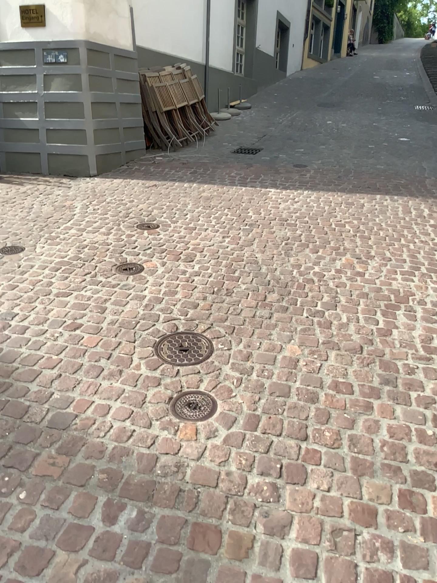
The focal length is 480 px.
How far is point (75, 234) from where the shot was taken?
3.72 metres

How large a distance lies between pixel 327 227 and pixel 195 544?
9.81ft

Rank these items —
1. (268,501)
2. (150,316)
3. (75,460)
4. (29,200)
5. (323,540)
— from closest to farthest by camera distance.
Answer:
(323,540) < (268,501) < (75,460) < (150,316) < (29,200)

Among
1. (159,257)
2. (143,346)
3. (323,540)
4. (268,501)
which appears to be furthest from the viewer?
(159,257)

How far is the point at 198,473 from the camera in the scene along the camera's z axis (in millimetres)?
1758

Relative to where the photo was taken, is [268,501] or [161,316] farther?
[161,316]

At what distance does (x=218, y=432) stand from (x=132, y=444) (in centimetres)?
34

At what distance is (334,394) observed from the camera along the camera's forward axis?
2.17 metres

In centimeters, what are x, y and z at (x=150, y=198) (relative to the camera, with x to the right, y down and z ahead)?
(-66, -85, 475)

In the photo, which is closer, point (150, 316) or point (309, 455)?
point (309, 455)

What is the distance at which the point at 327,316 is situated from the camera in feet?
9.04

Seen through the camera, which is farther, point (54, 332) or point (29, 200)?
point (29, 200)

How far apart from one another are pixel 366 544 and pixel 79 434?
1.10 meters

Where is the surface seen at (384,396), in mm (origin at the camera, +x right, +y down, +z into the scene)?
(747, 497, 2164)

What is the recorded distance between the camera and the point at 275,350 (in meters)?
2.45

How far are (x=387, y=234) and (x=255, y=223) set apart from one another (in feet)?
3.53

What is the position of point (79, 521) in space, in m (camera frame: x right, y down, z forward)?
(-0.45, 0.77, 1.57)

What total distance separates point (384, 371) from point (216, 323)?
0.90 m

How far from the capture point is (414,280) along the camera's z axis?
10.5ft

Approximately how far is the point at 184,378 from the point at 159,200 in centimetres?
277

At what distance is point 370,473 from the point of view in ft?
5.84

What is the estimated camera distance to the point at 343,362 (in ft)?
7.81

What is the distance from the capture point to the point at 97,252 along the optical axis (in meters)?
3.41
